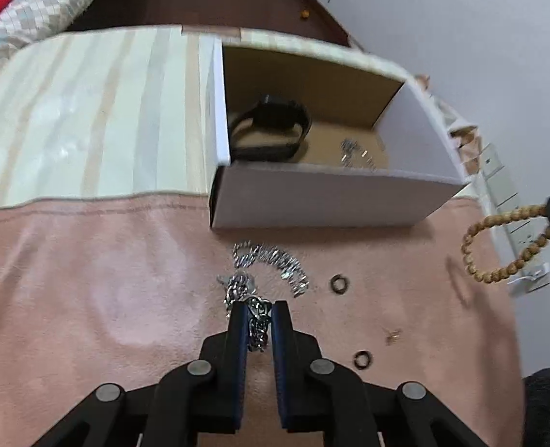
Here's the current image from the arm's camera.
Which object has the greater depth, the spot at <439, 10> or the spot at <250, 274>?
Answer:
the spot at <439, 10>
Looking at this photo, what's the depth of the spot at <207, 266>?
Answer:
Depth: 0.179 m.
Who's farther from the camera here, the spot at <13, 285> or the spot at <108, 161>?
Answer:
Looks like the spot at <108, 161>.
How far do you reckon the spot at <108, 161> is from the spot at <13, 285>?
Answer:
0.113 m or so.
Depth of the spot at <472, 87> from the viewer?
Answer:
The depth is 0.715 m.
